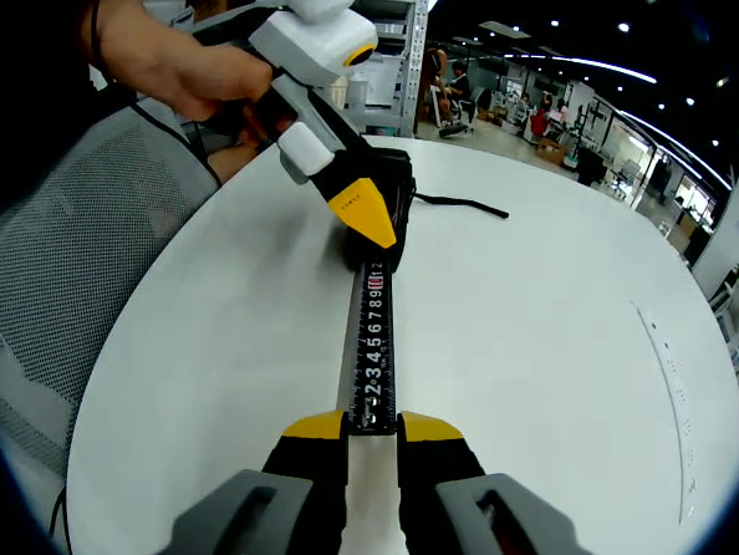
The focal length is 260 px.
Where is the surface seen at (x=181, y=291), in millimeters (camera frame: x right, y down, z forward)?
(-162, 10, 184)

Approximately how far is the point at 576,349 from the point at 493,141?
14.102ft

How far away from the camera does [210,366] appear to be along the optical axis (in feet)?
0.466

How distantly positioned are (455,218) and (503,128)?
5481 millimetres

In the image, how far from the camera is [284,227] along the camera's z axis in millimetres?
249

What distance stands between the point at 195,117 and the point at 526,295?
0.309m

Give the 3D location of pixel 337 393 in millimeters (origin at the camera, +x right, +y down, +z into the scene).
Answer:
(-18, 66, 139)

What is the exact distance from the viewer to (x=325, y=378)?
0.475 feet

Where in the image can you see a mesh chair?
(86, 269)

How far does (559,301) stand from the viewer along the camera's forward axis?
0.646 feet

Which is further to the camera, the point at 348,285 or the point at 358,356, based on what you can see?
the point at 348,285

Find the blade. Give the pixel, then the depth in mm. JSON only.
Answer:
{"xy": [373, 356], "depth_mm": 135}

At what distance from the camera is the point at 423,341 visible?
16.6 centimetres

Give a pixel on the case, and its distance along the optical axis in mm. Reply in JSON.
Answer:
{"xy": [391, 198], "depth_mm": 172}

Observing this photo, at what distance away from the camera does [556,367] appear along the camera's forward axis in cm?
15.1

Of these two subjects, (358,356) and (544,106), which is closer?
(358,356)

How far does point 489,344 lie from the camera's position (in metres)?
0.166

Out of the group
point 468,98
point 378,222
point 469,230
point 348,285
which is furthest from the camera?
point 468,98

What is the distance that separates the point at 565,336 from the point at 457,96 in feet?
14.612

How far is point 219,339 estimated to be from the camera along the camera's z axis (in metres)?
0.157
